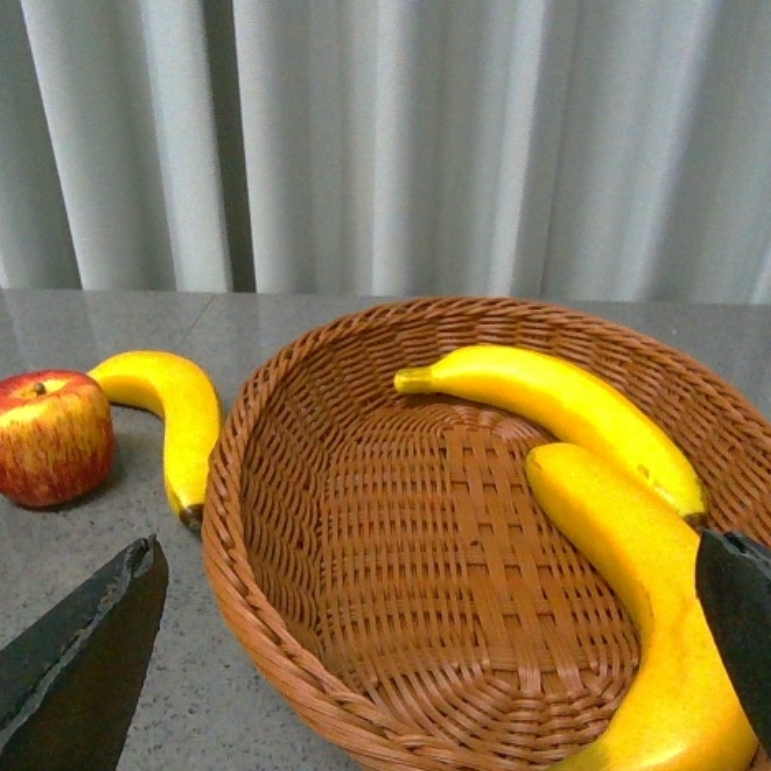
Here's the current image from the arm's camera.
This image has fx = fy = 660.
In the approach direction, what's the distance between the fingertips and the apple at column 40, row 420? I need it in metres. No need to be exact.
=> 0.21 m
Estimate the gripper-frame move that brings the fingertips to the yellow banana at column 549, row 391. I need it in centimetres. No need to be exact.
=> right 10 cm, down 12 cm, forward 26 cm
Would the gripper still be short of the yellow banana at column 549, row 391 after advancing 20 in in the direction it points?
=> no
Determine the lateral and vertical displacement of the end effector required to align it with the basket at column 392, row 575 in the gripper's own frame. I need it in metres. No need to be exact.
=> right 0.01 m, down 0.15 m
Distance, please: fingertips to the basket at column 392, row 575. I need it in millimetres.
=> 205 mm
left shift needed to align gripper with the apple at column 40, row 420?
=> yes
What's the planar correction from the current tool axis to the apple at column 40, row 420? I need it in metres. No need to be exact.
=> left 0.17 m, down 0.10 m
